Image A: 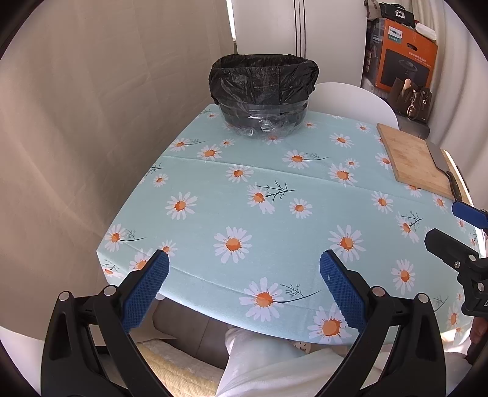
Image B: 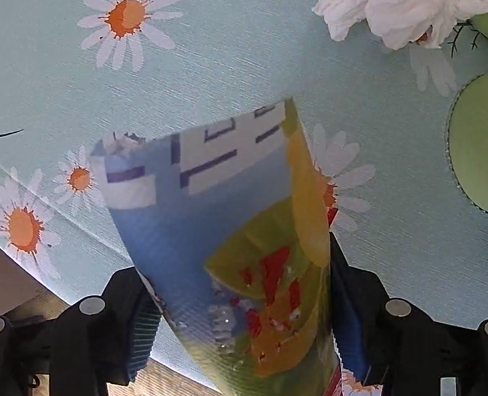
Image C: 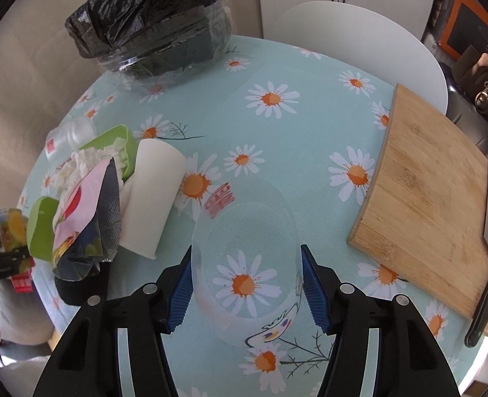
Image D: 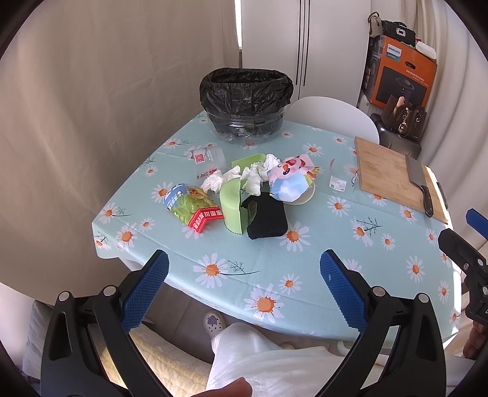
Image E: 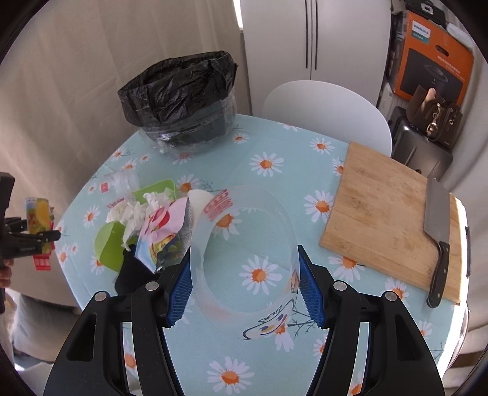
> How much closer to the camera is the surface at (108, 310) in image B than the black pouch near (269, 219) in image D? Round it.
23 centimetres
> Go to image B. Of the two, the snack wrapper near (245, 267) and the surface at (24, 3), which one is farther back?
the surface at (24, 3)
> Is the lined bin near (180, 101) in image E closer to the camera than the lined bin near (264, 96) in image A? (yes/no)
yes
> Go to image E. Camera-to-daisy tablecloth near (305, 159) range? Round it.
around 35 centimetres
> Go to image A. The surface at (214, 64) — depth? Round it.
around 38 centimetres
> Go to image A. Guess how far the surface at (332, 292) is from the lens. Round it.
around 9 centimetres
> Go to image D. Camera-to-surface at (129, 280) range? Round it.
around 7 centimetres
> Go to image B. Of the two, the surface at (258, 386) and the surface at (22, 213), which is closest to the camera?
the surface at (258, 386)
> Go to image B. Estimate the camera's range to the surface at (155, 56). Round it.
around 16 centimetres
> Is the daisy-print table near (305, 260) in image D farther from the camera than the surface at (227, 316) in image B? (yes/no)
yes
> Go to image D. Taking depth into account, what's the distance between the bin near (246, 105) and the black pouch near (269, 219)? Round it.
around 27 centimetres
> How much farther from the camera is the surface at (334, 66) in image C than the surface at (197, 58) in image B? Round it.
8 centimetres
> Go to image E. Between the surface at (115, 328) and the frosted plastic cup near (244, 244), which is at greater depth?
the frosted plastic cup near (244, 244)
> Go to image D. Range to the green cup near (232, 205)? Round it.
around 29 centimetres
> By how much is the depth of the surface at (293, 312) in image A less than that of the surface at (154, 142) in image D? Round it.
55 centimetres
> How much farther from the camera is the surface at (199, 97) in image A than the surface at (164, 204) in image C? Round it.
74 centimetres
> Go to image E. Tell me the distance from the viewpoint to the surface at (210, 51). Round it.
around 82 centimetres
